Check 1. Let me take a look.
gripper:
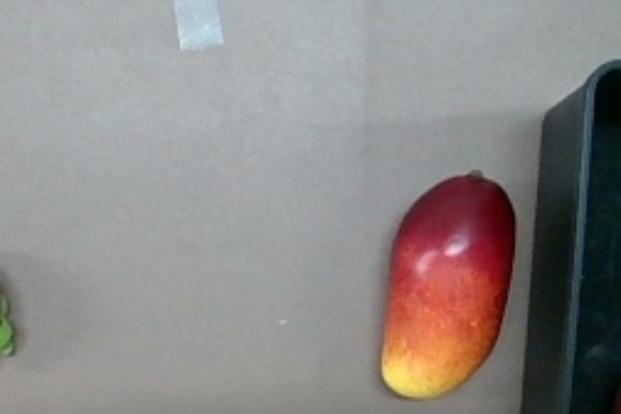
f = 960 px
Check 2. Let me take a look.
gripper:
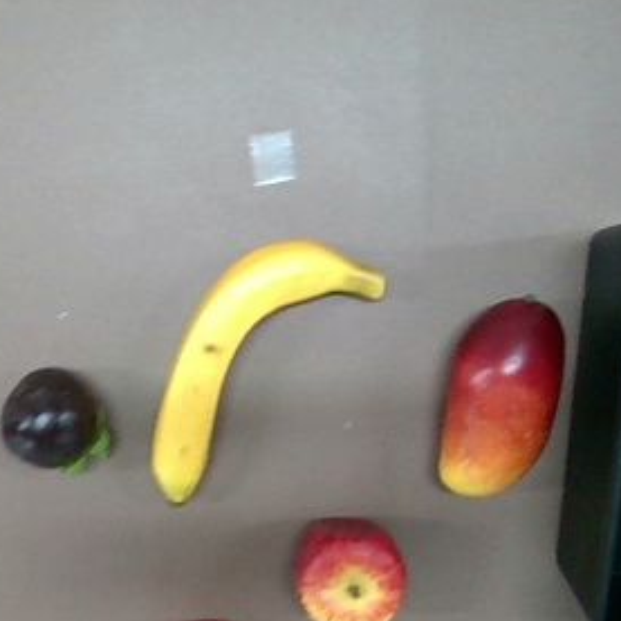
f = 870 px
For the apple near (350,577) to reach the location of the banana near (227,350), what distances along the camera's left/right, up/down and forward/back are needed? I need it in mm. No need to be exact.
72 millimeters left / 133 millimeters up / 9 millimeters forward
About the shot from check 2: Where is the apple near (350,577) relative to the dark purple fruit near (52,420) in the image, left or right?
right
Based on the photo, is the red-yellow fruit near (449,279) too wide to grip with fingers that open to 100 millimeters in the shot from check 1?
no
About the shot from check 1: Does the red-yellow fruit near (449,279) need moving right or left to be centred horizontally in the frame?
left
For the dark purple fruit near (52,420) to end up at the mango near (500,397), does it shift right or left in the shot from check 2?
right
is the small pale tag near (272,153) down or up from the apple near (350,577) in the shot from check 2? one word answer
up
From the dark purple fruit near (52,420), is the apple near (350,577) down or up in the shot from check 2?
down
